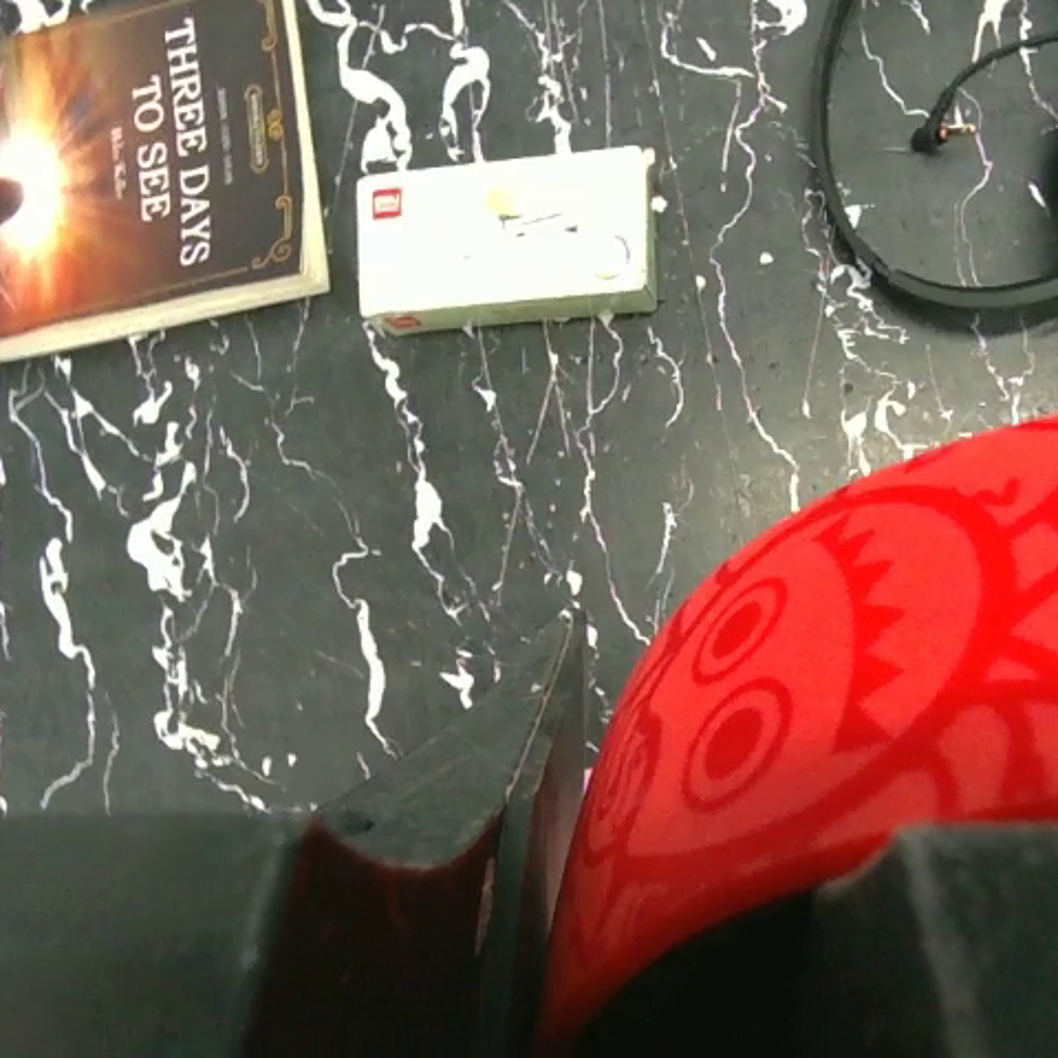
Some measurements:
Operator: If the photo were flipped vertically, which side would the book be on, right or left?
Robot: left
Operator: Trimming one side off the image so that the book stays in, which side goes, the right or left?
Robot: right
